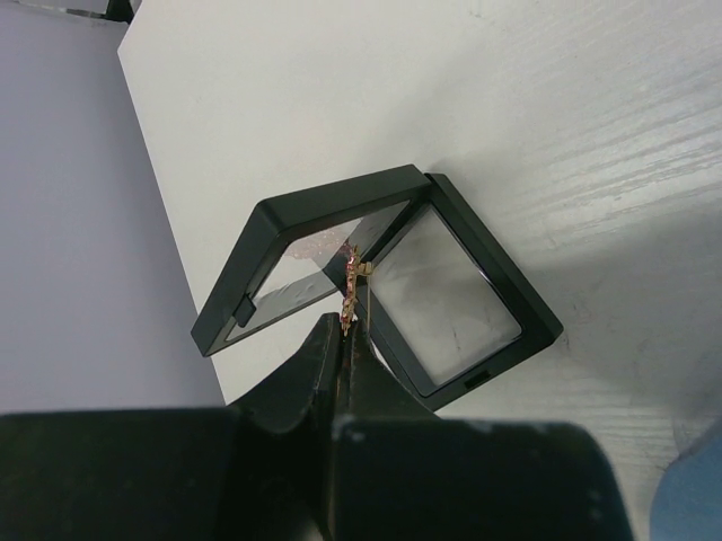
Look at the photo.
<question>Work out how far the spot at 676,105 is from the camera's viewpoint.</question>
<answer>approx. 108 mm</answer>
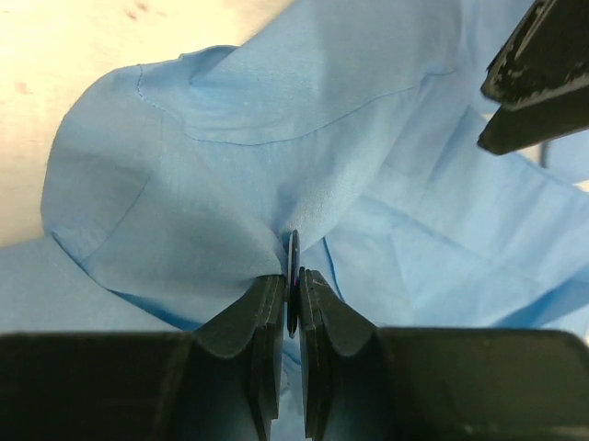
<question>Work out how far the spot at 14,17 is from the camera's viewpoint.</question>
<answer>approx. 172 mm</answer>
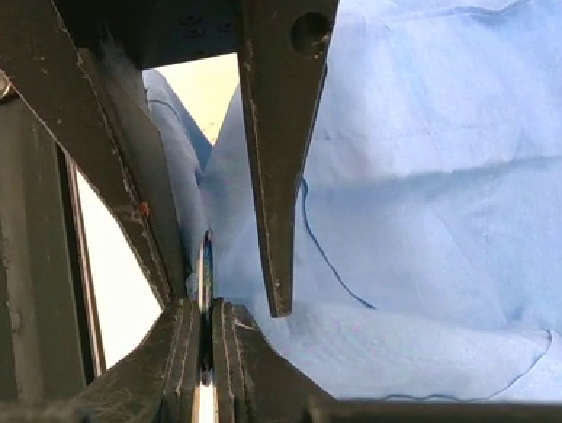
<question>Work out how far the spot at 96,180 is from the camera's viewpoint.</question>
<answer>approx. 129 mm</answer>
